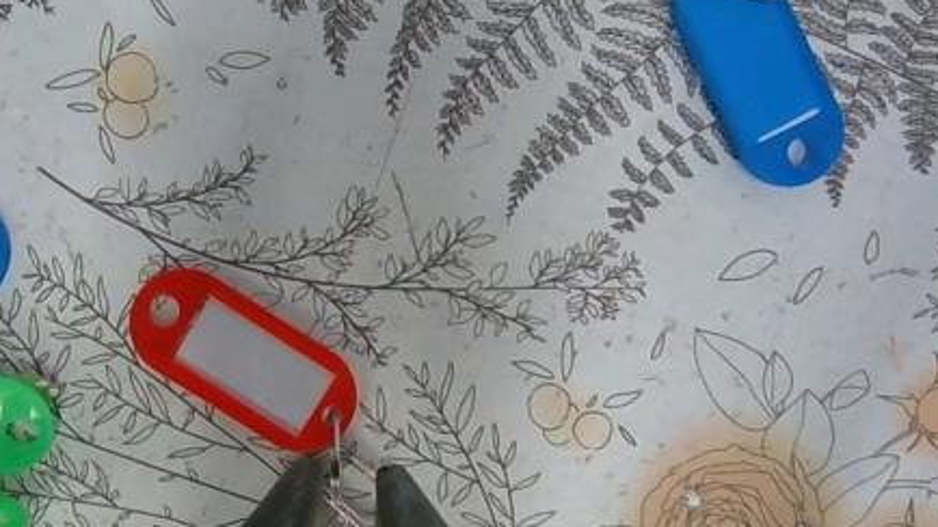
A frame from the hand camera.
**Question:** Suppose the image is cut in two down the middle and only the left piece is saved. Is the red-tagged key at (202, 333) in the saved piece?
**Answer:** Yes

**Question:** Were the wrist camera rolled upside down about its lens axis, would the red-tagged key at (202, 333) show up to the right or left of the blue tag at (764, 78)?
**Answer:** Right

**Question:** In a 1x2 grid whose cells are indexed by increasing x, which cell contains the blue tag at (764, 78), column 0 or column 1?
**Answer:** Column 1

